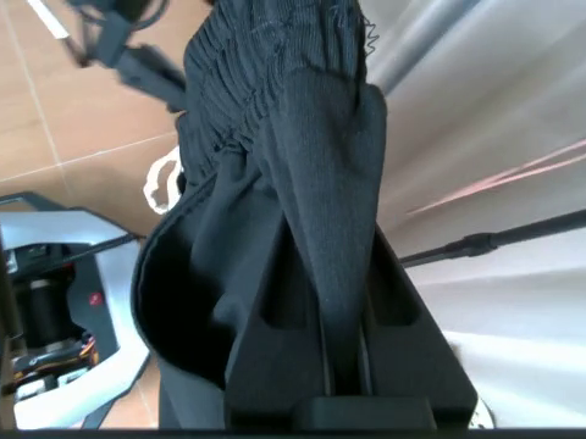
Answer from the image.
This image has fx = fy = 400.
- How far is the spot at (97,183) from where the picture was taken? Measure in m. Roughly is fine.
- 1.22 m
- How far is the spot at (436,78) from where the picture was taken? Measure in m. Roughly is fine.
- 0.84 m
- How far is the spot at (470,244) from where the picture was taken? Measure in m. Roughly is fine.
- 0.59 m
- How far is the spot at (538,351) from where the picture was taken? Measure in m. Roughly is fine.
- 0.82 m
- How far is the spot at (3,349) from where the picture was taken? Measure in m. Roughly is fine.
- 0.36 m
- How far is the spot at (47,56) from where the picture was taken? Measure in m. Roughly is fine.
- 1.26 m
